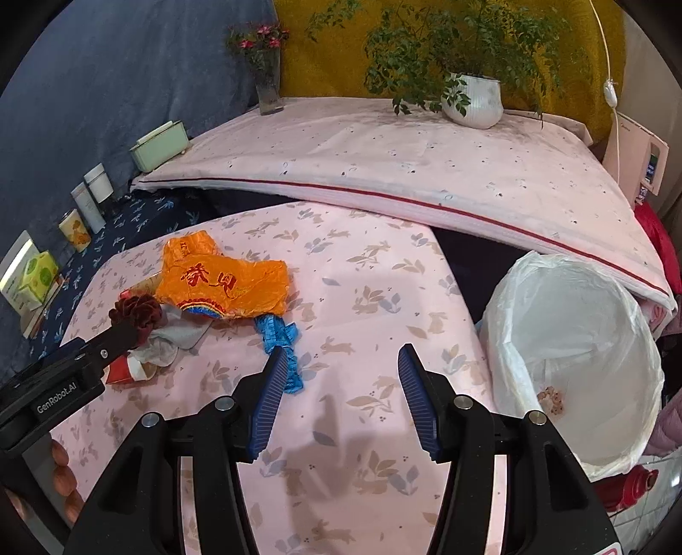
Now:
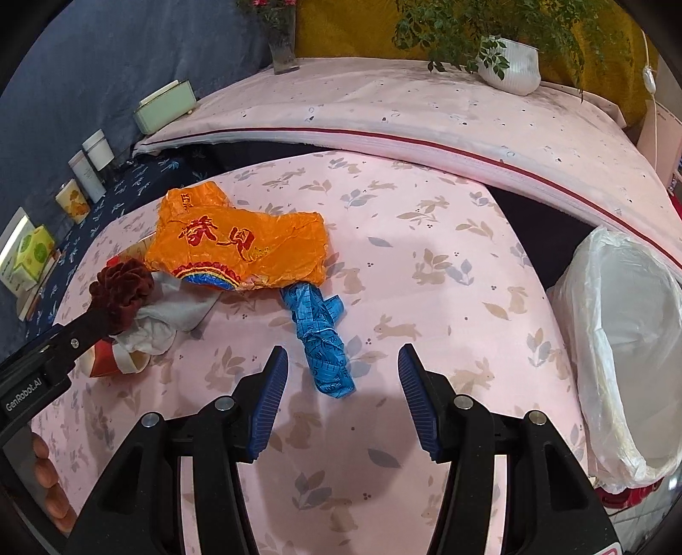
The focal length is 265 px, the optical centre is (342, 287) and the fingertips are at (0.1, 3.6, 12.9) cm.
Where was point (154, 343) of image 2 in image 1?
[162, 357]
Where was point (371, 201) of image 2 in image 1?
[328, 247]
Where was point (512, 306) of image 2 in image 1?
[431, 328]
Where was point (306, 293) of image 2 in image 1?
[271, 321]
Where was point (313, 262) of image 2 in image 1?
[276, 299]
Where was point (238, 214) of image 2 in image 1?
[225, 261]
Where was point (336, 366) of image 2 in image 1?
[290, 371]
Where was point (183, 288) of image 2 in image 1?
[184, 317]
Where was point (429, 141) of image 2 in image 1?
[378, 192]
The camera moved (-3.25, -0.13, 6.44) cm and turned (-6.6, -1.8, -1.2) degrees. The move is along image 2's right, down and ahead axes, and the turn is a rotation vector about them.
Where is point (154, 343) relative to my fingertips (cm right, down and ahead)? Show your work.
Same point in image 1: (162, 357)
Lens distortion: too large to triangulate
Estimated depth ≈ 15.7 cm
Right of the camera ≈ -13.9 cm
Down from the camera ≈ 4.2 cm
From the fingertips = (right, down, depth) − fingertips = (-13.9, 4.2, 15.7) − (0.1, 3.6, 12.9) = (-14.0, 0.6, 2.8) cm
Between the fingers? no
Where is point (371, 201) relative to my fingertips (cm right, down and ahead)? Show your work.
Same point in image 1: (328, 247)
Lens distortion: small
Without the rotation = (328, 247) rotated by (6.6, 1.8, 1.2) degrees = (337, 215)
Shift in x = 337 − 371 = -34 px
Pixels from centre = 337 − 342 = -5 px
Depth = (focal length × move right − pixels from centre × move ahead) ÷ shift = (265 × (-3.25) − (-5) × 6.44) ÷ (-34) = (-861.25 − (-32.2)) ÷ (-34) = -829.05 ÷ (-34) = 24.4 cm
Right of the camera ≈ 2.8 cm
Down from the camera ≈ -8.2 cm
From the fingertips = (right, down, depth) − fingertips = (2.8, -8.2, 24.4) − (0.1, 3.6, 12.9) = (2.7, -11.8, 11.5) cm
Between the fingers? no
